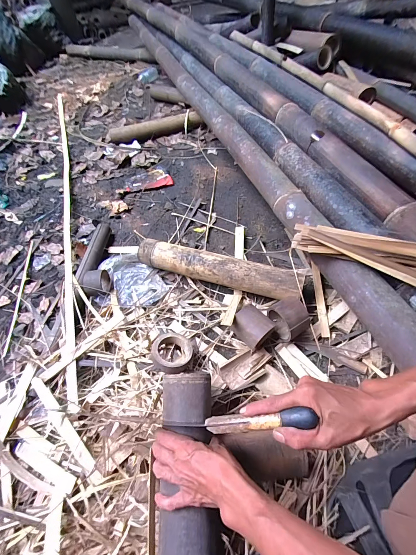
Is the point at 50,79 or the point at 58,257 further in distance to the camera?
the point at 50,79

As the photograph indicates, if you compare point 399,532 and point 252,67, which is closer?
point 399,532

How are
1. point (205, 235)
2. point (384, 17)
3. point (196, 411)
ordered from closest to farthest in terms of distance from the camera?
point (196, 411)
point (205, 235)
point (384, 17)

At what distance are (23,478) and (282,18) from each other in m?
1.94

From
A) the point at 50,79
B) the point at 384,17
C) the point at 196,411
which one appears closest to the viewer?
the point at 196,411

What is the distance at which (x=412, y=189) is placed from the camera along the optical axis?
69.2 cm

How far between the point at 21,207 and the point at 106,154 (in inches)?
15.61

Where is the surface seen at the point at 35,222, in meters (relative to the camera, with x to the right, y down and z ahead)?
(-0.606, -0.192, 0.942)

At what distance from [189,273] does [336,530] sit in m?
0.56

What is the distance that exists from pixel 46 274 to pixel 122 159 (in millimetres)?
588

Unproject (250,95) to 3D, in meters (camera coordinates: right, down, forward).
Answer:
(0.158, -0.678, 0.995)

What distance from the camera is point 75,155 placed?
1.19m

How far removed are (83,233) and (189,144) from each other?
24.14 inches

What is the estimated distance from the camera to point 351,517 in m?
0.41

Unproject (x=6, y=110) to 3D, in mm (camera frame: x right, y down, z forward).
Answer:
(-1089, -900, 1447)

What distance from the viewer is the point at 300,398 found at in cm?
31.4

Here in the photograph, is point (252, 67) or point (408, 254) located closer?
point (408, 254)

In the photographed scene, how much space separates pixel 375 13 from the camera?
103.4cm

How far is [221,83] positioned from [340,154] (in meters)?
0.69

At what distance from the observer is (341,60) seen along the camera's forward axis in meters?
1.10

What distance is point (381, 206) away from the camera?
2.111ft

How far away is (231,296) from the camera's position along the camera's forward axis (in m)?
0.69

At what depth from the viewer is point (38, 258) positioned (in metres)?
0.84
